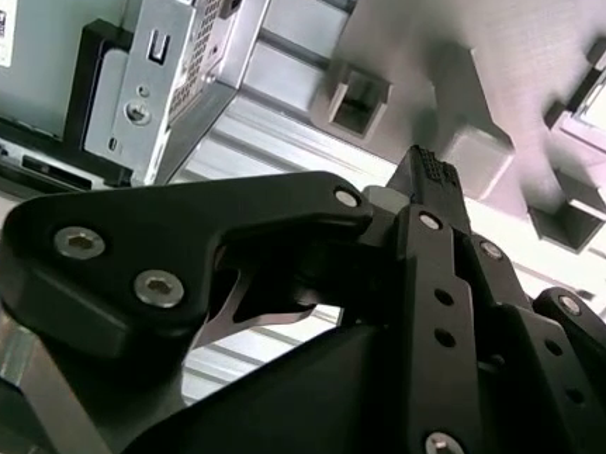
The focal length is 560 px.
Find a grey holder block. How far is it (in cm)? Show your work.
Pixel: (578, 219)
Endpoints: (548, 240), (590, 186)
Span in pixels = √((590 − 548)² + (240 − 186)²) = 68 px
Real span ≈ 4.9 cm
Distance from the camera = focal length × real span / span in pixels = 560 × 4.9 / 68 = 40.4 cm
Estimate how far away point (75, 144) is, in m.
0.207
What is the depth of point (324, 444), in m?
0.067
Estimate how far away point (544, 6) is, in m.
0.331
